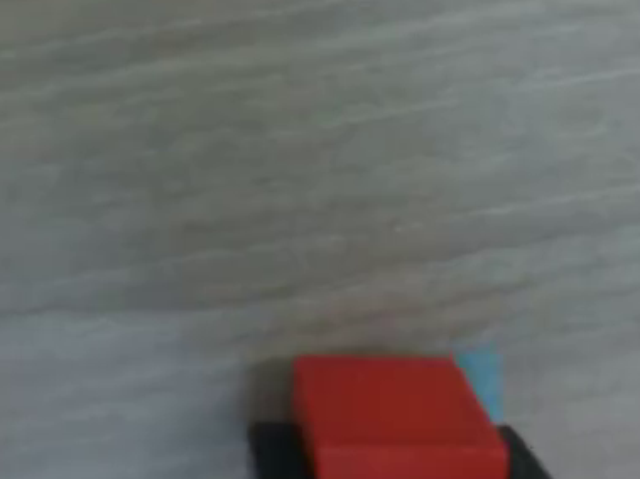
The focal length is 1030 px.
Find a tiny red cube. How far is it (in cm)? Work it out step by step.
Position in the image: (409, 454)
Opposite edges: (306, 442), (502, 442)
Size in pixels = 502 - 306 = 196 px
Physical size ~ 2.6 cm
Depth = focal length * physical size / size in pixels = 1030 * 2.6 / 196 = 13.7 cm
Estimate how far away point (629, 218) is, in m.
0.161
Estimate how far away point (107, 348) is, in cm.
16.7
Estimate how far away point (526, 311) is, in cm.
16.5
